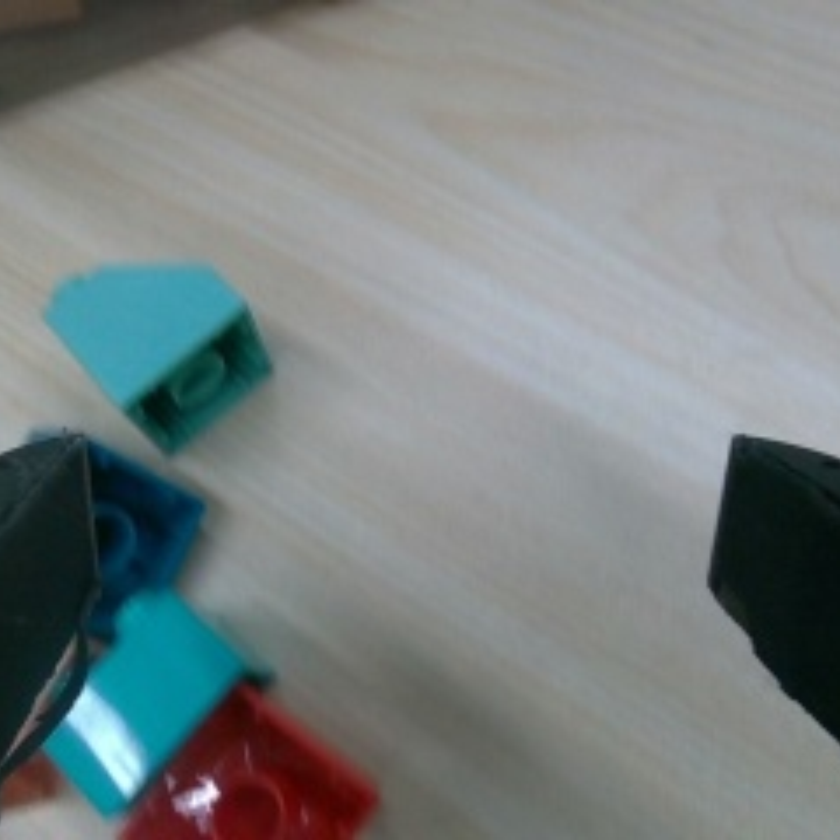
**Question:** For the teal sloped brick, is its width over 64 mm?
**Answer:** nope

**Question:** What is the depth value of the teal sloped brick in mm? Tell me briefly.
**Answer:** Its depth is about 146 mm.

